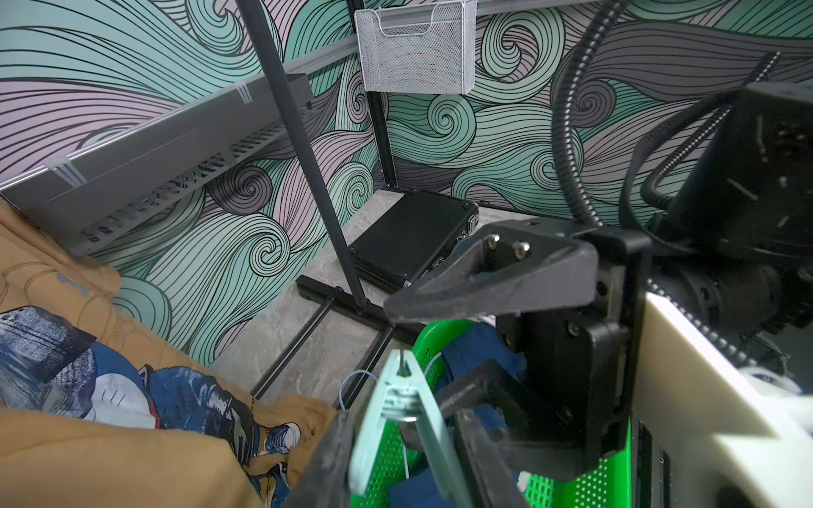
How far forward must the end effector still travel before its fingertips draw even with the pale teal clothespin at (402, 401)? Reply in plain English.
Along the gripper's pointing direction, the pale teal clothespin at (402, 401) lies ahead of the fingertips by 1.2 centimetres.
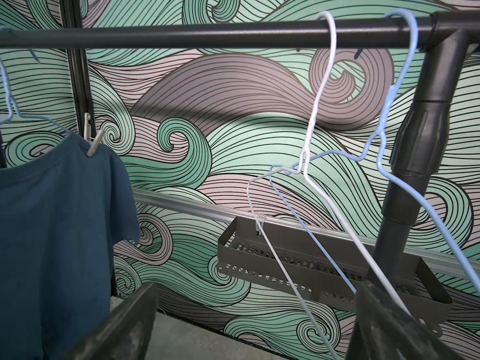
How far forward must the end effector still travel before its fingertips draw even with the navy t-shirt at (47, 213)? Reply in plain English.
Along the gripper's pointing direction, the navy t-shirt at (47, 213) lies ahead of the fingertips by 20.3 centimetres.
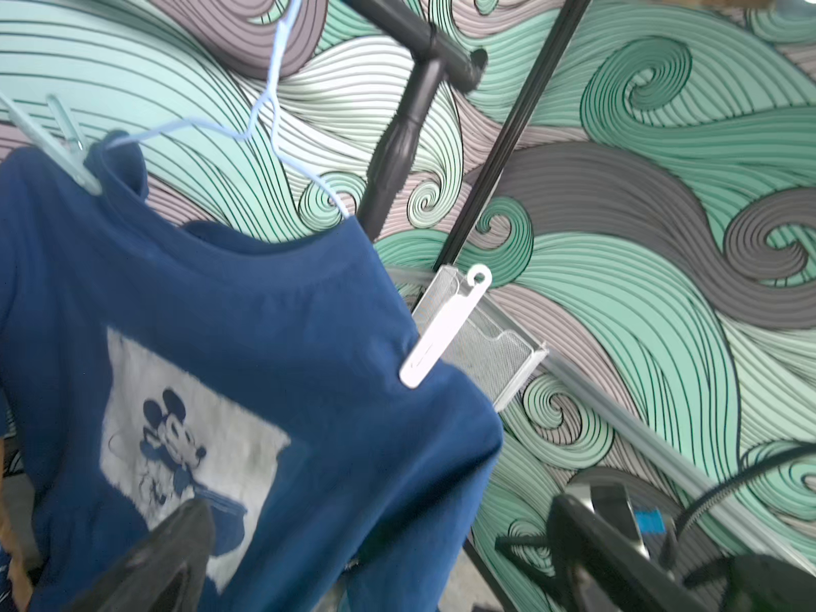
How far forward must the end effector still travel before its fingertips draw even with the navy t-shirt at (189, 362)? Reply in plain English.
Along the gripper's pointing direction, the navy t-shirt at (189, 362) lies ahead of the fingertips by 15.2 centimetres.
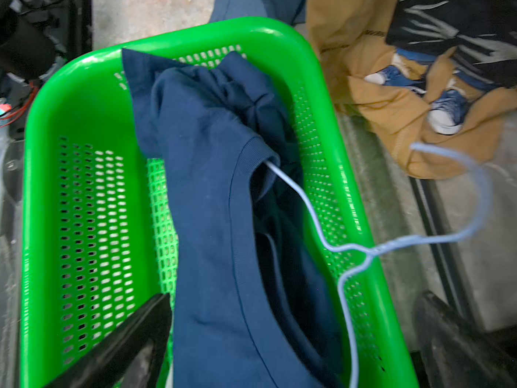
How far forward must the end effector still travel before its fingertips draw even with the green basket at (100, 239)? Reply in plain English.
Along the gripper's pointing direction, the green basket at (100, 239) lies ahead of the fingertips by 12.1 centimetres.
